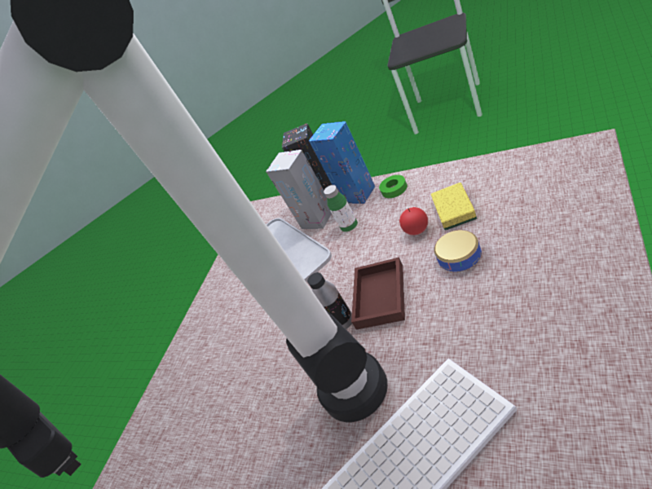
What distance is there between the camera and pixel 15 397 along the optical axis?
0.536m

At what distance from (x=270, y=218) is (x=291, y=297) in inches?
28.61

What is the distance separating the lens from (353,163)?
115.7 centimetres

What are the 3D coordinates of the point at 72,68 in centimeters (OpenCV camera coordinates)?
(-21.3, -14.8, 40.9)

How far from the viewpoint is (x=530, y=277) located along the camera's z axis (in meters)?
0.847

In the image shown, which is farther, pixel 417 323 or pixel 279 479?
pixel 417 323

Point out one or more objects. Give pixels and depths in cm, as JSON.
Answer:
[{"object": "can", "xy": [457, 251], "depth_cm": 91.5}, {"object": "box", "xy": [342, 161], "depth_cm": 112.9}, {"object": "sponge", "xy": [453, 206], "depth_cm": 102.3}]

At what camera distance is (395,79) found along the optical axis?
2.753 m

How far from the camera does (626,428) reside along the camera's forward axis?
0.623 meters

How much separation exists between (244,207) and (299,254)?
0.607 m

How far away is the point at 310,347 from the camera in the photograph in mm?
700

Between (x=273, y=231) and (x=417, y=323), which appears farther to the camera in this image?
(x=273, y=231)

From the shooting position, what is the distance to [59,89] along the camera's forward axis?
42.4cm

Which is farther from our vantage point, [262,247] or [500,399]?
[500,399]

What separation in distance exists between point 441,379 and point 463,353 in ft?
0.216

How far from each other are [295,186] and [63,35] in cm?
74.6

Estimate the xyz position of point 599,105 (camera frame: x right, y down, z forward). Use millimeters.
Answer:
(1371, -697, 2437)

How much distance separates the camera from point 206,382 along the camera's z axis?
1.000 m
